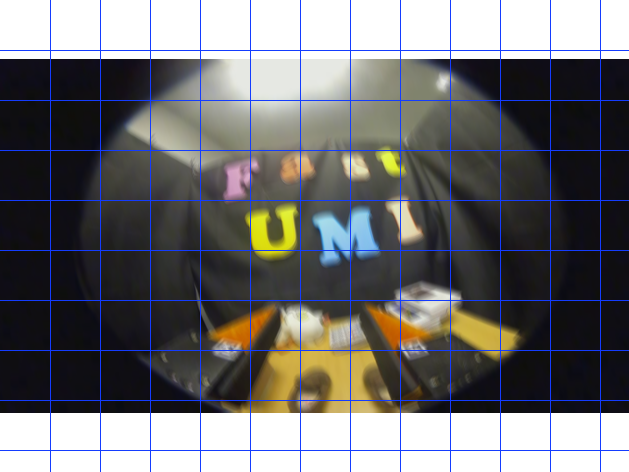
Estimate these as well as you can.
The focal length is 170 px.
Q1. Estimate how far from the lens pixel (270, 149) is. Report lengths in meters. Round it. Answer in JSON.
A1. {"estimate_m": 1.09}

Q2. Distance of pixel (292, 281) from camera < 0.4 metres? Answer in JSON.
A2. {"estimate": false}

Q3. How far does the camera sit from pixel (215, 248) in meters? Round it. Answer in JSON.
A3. {"estimate_m": 0.94}

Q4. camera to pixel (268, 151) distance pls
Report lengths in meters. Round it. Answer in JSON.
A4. {"estimate_m": 1.09}

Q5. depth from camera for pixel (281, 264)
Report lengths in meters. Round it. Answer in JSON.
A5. {"estimate_m": 0.94}

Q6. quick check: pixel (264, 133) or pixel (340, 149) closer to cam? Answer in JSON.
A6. {"estimate": "pixel (340, 149)"}

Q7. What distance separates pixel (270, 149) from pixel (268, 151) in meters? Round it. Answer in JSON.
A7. {"estimate_m": 0.03}

